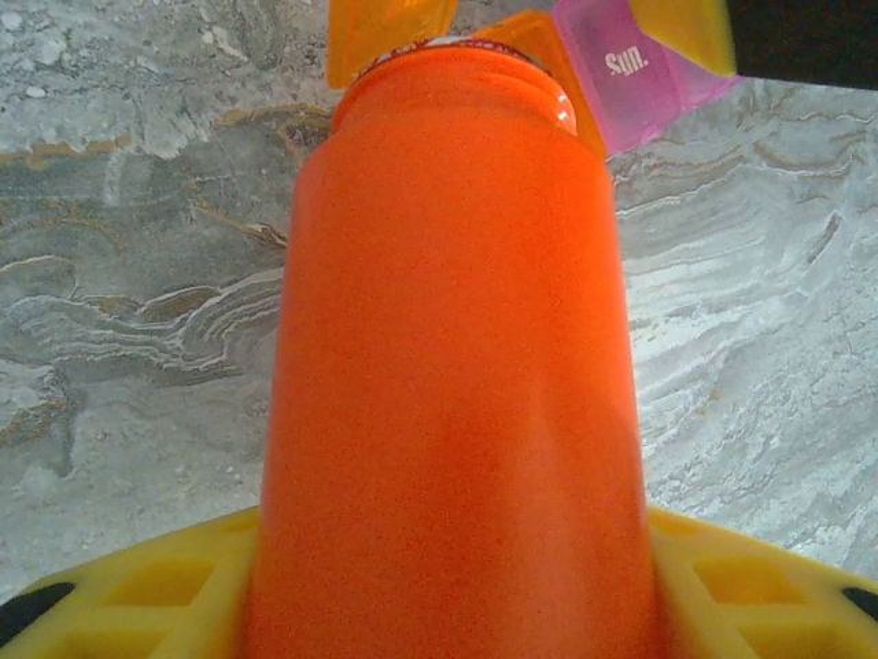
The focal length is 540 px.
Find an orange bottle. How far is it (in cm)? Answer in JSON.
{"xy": [446, 345], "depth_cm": 5.8}
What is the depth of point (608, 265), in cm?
7.3
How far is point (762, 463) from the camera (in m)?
0.197
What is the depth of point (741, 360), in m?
0.189
